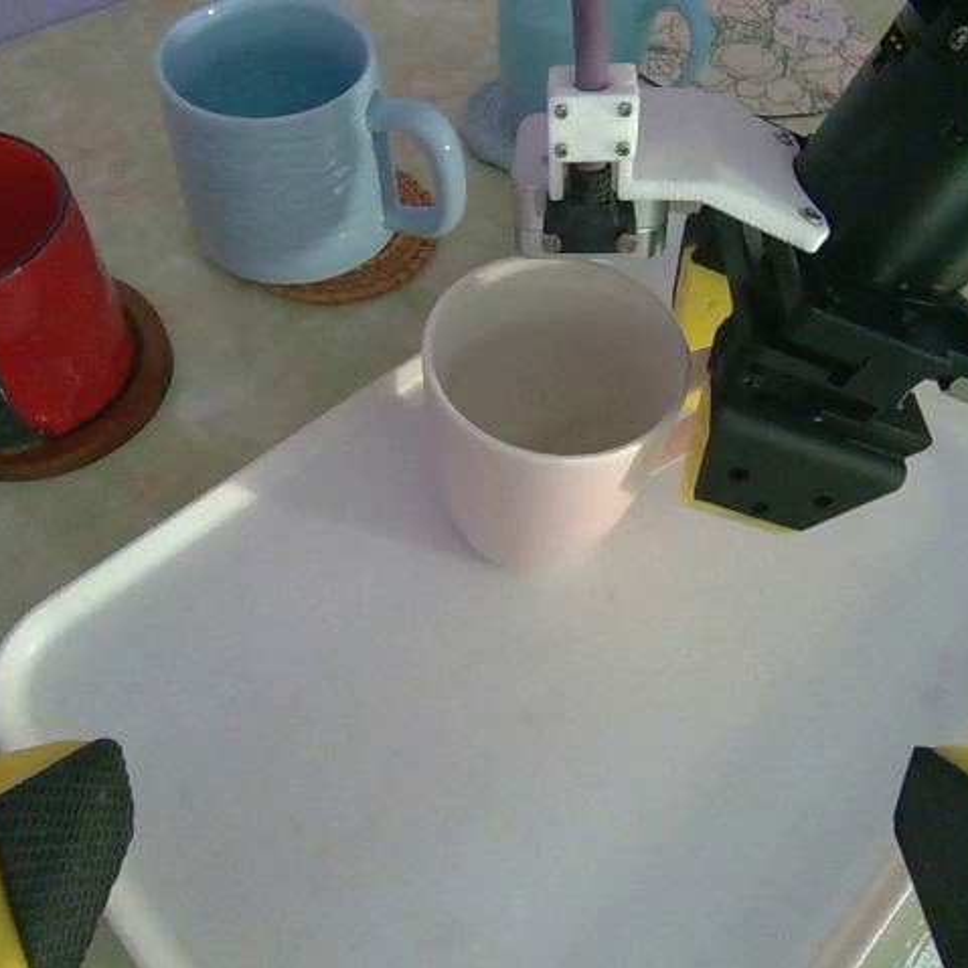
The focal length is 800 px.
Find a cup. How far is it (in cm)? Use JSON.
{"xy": [282, 120], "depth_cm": 30.8}
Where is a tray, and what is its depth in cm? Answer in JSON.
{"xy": [412, 758], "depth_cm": 27.3}
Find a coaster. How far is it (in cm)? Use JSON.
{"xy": [128, 414], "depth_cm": 33.2}
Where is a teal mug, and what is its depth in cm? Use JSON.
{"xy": [533, 29], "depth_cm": 37.9}
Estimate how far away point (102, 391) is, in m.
0.32
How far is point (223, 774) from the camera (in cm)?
26.6
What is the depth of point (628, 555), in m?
0.32
